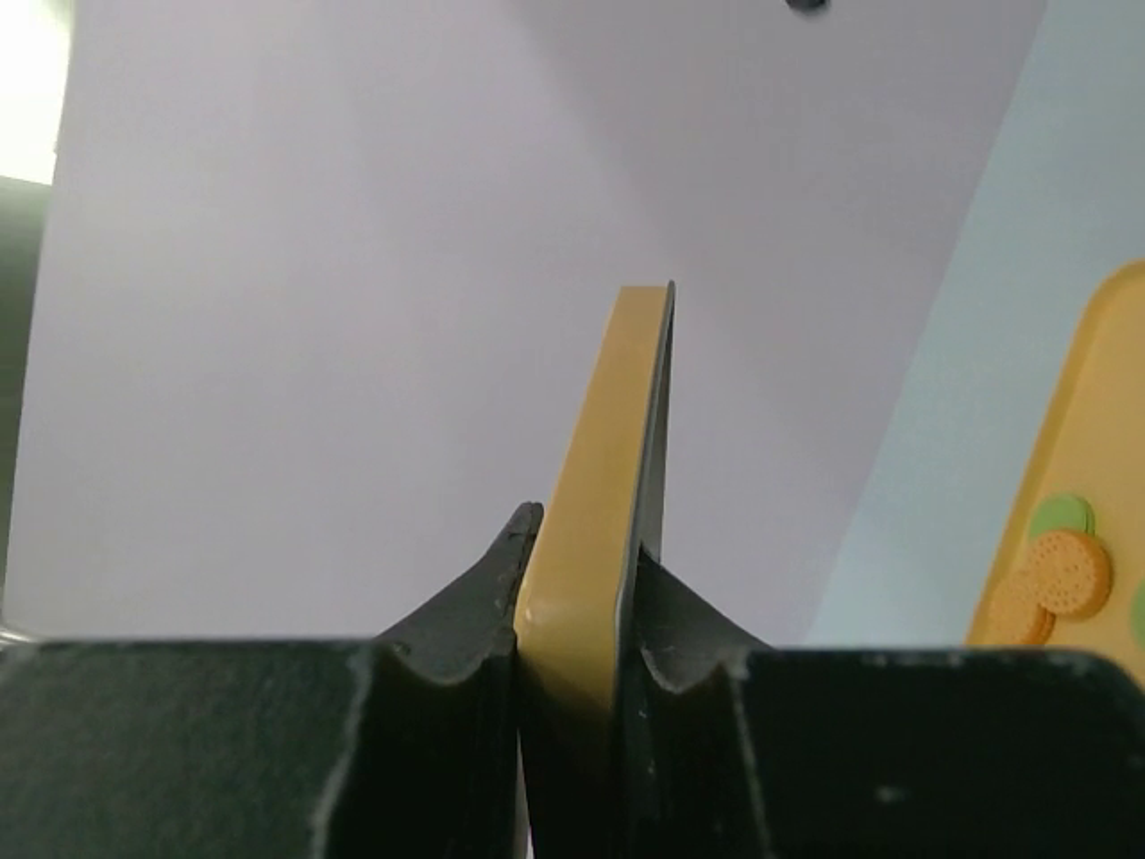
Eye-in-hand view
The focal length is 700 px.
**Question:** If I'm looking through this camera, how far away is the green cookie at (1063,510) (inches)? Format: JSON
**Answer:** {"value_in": 16.0}

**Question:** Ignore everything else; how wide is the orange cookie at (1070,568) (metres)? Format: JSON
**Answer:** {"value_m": 0.039}

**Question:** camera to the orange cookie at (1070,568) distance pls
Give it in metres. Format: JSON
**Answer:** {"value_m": 0.375}

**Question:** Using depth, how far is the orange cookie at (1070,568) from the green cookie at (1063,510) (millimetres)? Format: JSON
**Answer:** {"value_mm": 45}

